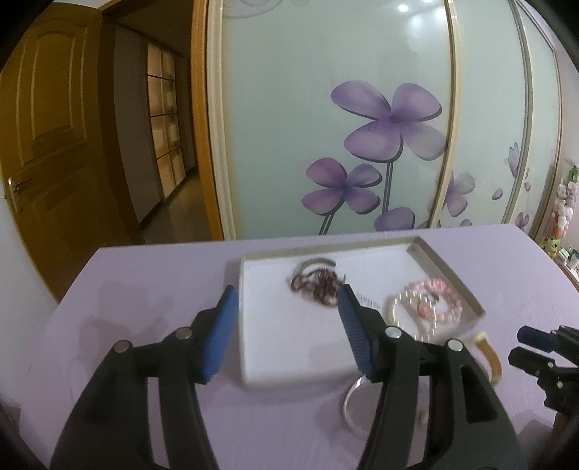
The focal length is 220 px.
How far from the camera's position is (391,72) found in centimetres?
49.5

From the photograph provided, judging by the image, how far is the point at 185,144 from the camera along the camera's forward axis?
2.992 metres

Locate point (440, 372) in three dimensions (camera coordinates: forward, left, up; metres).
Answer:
(0.055, -0.055, -0.050)

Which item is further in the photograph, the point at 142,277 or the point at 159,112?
the point at 159,112

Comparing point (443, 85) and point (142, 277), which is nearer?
point (142, 277)

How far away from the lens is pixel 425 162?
67.5 cm

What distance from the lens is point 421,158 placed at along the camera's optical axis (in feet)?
2.182

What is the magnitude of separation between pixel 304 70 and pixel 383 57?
0.862ft

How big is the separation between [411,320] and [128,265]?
1.461ft

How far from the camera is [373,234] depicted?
0.399m

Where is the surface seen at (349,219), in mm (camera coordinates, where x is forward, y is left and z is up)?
(776, -217, 60)

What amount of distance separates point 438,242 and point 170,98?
327.9 cm

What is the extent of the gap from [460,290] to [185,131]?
363.0 centimetres

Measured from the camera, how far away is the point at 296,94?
53.2 cm

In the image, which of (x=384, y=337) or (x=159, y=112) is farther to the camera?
(x=159, y=112)

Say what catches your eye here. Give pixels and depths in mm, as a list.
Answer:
- white tray (275, 347): 213 mm

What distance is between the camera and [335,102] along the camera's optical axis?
0.553 m

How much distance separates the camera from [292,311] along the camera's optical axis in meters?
0.254
